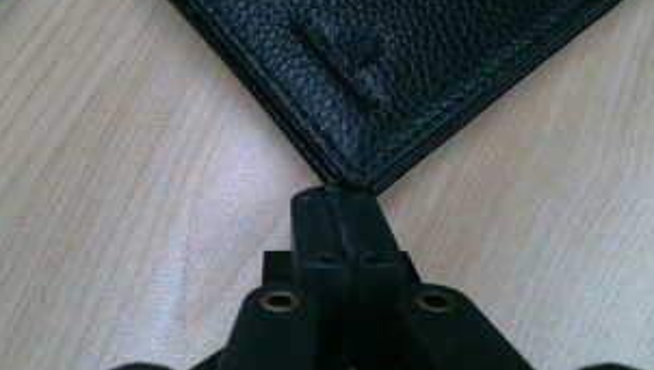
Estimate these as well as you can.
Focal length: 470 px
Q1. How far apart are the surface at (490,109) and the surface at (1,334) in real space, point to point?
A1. about 13.1 cm

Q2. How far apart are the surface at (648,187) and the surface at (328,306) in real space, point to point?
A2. about 9.5 cm

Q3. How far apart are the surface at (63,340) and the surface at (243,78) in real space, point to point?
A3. about 7.5 cm

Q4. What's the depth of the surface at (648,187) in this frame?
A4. about 12.5 cm

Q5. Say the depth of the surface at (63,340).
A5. about 10.0 cm

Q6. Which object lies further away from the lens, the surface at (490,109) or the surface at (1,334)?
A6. the surface at (490,109)

